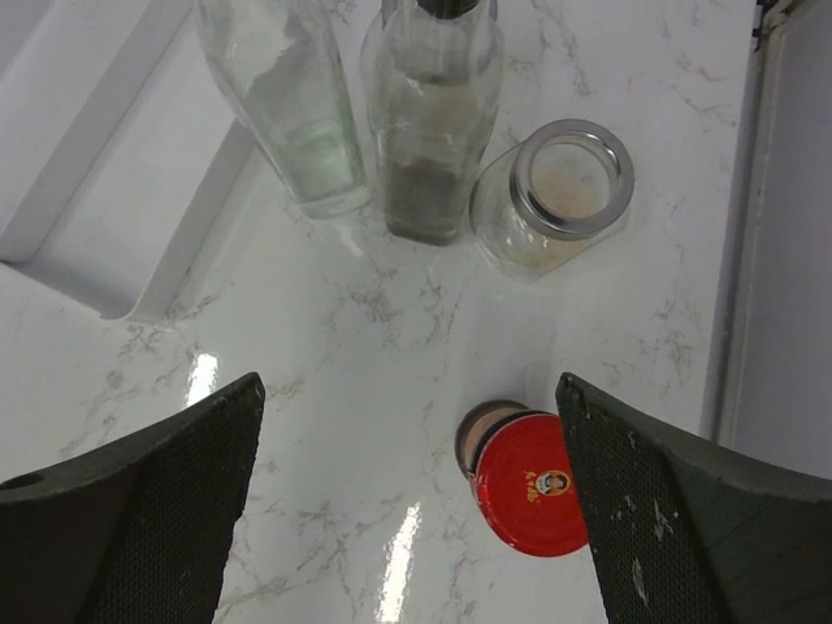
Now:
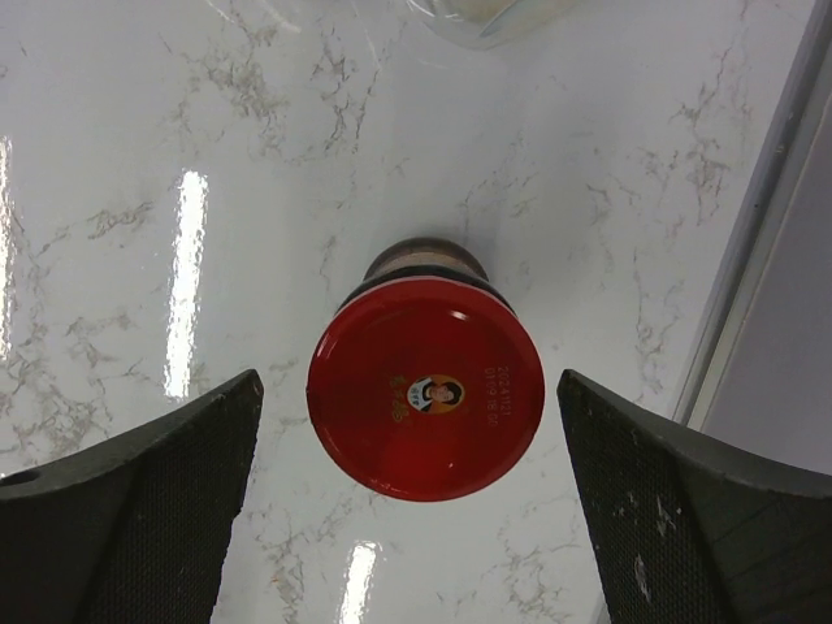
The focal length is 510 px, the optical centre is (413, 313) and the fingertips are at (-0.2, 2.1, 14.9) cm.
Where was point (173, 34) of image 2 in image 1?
[330, 272]
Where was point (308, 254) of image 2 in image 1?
[414, 413]
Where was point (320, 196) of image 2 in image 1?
[422, 373]
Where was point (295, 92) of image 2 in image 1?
[408, 307]
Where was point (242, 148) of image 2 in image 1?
[370, 342]
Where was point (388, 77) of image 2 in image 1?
[468, 297]
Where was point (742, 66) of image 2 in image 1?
[689, 288]
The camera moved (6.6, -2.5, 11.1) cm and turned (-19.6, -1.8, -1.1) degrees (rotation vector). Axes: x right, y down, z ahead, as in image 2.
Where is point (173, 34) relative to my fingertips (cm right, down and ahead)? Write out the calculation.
Same point in image 1: (330, 272)
Lens distortion: small
With the camera's turn undone = (330, 272) rotated by (19.6, 1.8, 1.1) degrees = (342, 83)
Parallax in x = 342 - 173 = 169 px
Pixels from centre = 342 - 413 = -71 px
Depth = (focal length * move right - pixels from centre * move ahead) / parallax = (510 * 6.6 - (-71) * 11.1) / 169 = (3366 - (-788.1)) / 169 = 4154.1 / 169 = 24.6 cm
Right of the camera ≈ -11.8 cm
Down from the camera ≈ -13.6 cm
Offset = (right, down, depth) - fingertips = (-11.8, -13.6, 24.6) - (-0.2, 2.1, 14.9) = (-11.6, -15.7, 9.7) cm
Between the fingers? no
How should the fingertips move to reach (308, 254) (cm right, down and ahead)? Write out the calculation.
Same point in image 1: (414, 413)
Lens distortion: small
With the camera's turn undone = (414, 413) rotated by (19.6, 1.8, 1.1) degrees = (430, 237)
Parallax in x = 430 - 308 = 122 px
Pixels from centre = 430 - 413 = 17 px
Depth = (focal length * move right - pixels from centre * move ahead) / parallax = (510 * 6.6 - 17 * 11.1) / 122 = (3366 - 188.7) / 122 = 3177.3 / 122 = 26.0 cm
Right of the camera = (x - centre x) * depth / focal length = (308 - 413) * 26.0 / 510 = -5.4 cm
Down from the camera = (y - centre y) * depth / focal length = (254 - 313) * 26.0 / 510 = -3.0 cm
Offset = (right, down, depth) - fingertips = (-5.4, -3.0, 26.0) - (-0.2, 2.1, 14.9) = (-5.2, -5.1, 11.1) cm
Between the fingers? no
